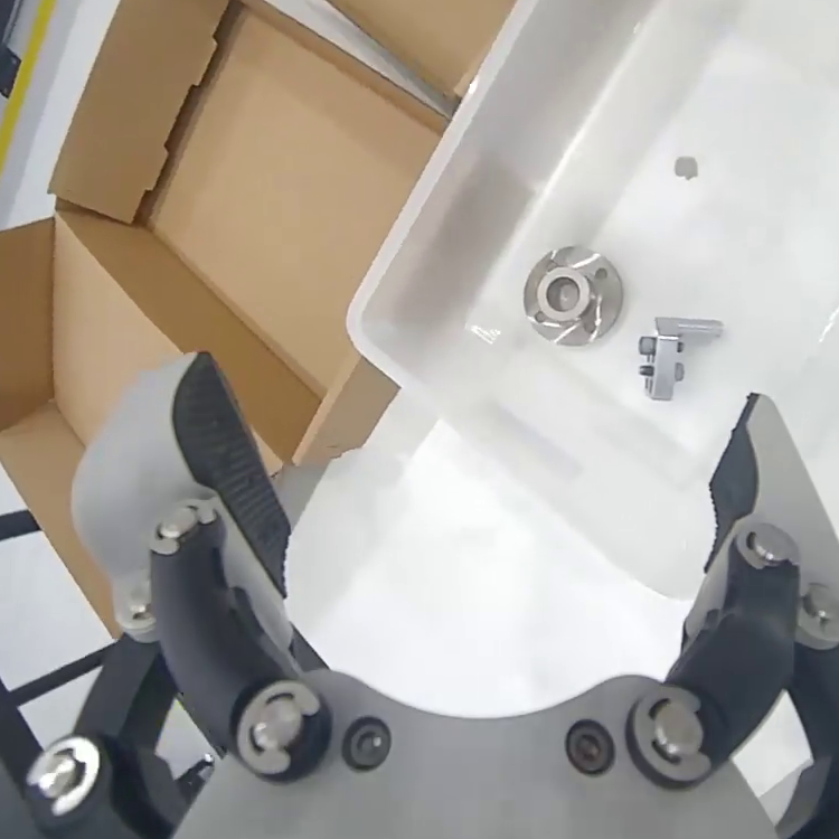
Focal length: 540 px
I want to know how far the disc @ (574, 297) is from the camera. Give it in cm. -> 29.2 centimeters
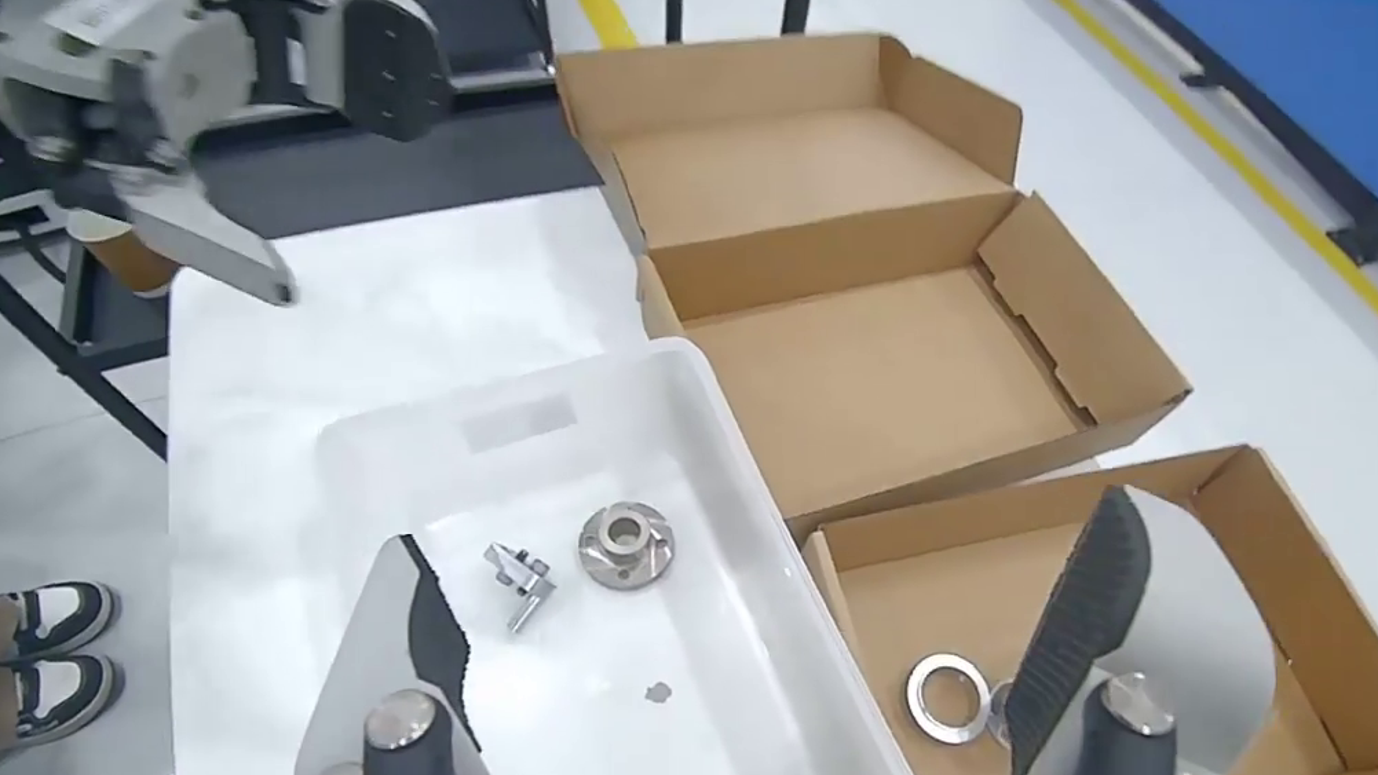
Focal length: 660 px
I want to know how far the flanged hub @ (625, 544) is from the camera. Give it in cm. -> 38.8 centimeters
